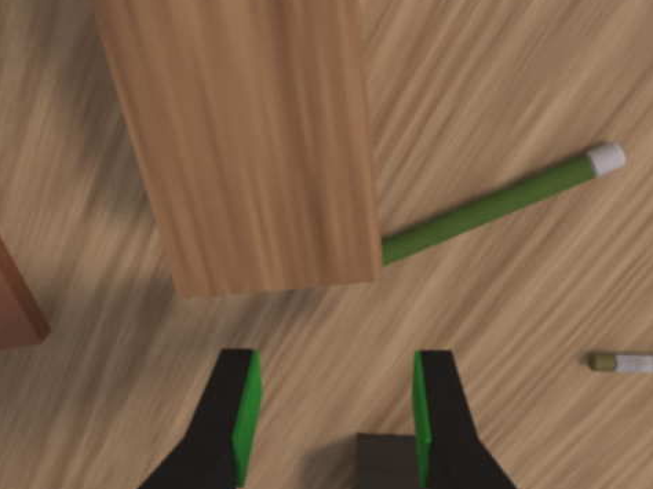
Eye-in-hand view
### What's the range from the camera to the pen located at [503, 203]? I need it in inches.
Its depth is about 7.1 in.

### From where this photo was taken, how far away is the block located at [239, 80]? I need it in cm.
Roughly 10.9 cm.

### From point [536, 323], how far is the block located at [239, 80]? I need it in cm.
15.3 cm

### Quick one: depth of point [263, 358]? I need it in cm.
Looks like 22.7 cm.

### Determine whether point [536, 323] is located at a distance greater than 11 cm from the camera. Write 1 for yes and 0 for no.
1

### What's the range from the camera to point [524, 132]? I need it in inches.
Point [524, 132] sits about 7.0 in away.

